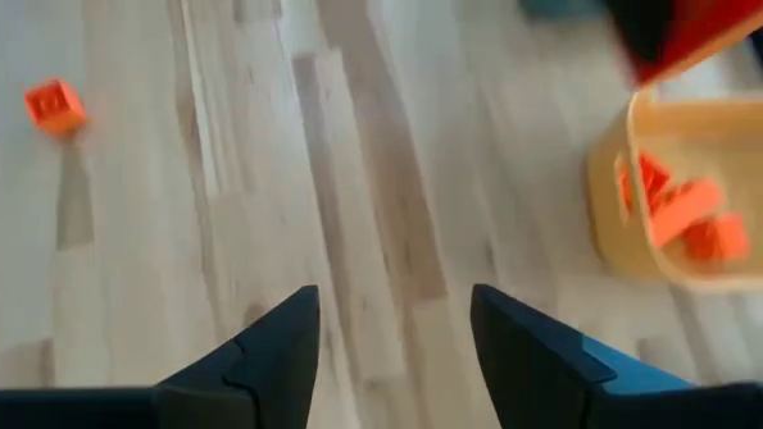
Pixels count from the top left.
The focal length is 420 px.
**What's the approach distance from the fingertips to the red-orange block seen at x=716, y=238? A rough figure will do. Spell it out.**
twenty centimetres

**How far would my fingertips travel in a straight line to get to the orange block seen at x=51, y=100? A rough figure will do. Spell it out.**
thirty-six centimetres

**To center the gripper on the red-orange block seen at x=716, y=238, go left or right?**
right

